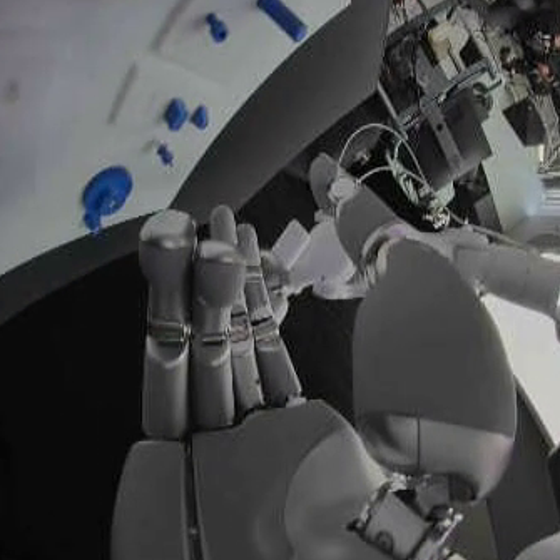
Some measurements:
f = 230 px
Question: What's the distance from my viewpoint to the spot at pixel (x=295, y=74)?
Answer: Maybe 11.2 in.

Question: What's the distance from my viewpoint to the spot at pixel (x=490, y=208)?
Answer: Maybe 87.0 in.

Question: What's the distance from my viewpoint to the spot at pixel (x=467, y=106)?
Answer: Maybe 33.6 in.

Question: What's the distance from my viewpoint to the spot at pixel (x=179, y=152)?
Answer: Maybe 11.1 in.

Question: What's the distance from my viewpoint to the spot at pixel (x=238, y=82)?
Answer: Maybe 9.1 in.

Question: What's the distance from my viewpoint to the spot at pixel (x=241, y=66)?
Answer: Maybe 8.1 in.

